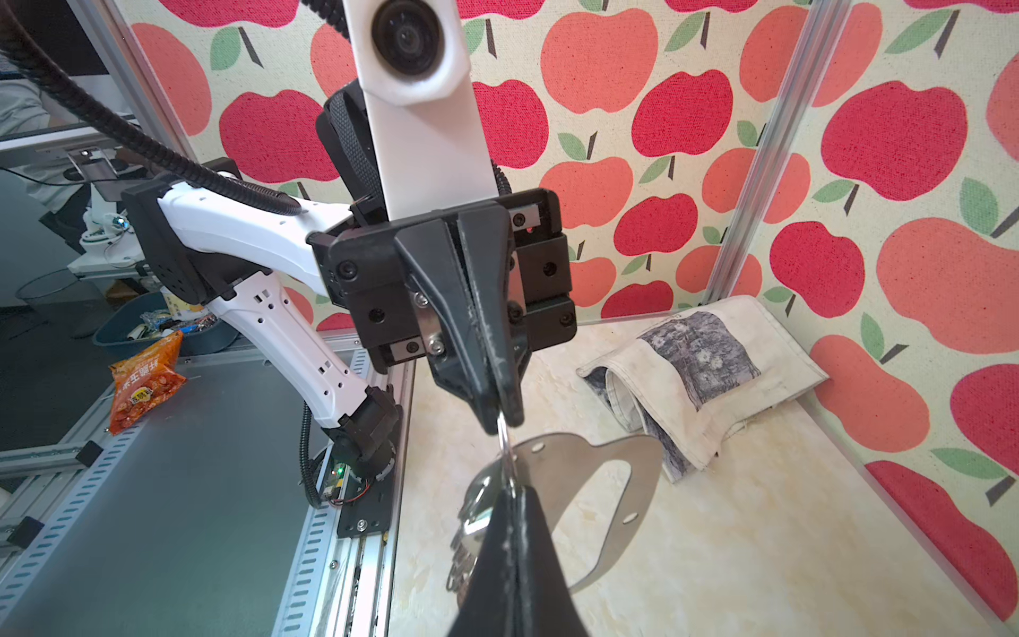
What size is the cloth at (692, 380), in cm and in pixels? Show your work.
True size ≈ 34.8 cm
Edge pixels: (626, 429), (776, 320)
Size in pixels = √((776 - 626)² + (429 - 320)²) = 185 px
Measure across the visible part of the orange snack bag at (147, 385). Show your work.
True size ≈ 9.8 cm
Edge pixels: (132, 357), (157, 404)
Size in pixels = √((157 - 132)² + (404 - 357)²) = 53 px
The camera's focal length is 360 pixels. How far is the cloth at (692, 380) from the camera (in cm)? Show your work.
Depth = focal length · true size / size in pixels = 360 · 34.8 / 185 = 67.7 cm
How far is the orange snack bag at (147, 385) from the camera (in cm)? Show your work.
Depth = focal length · true size / size in pixels = 360 · 9.8 / 53 = 66.6 cm
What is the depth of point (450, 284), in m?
0.108
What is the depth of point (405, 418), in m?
0.645
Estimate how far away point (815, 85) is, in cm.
59.1
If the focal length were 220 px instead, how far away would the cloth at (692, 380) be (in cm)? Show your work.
Depth = focal length · true size / size in pixels = 220 · 34.8 / 185 = 41.4 cm
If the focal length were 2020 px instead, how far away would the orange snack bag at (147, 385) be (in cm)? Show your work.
Depth = focal length · true size / size in pixels = 2020 · 9.8 / 53 = 373.5 cm
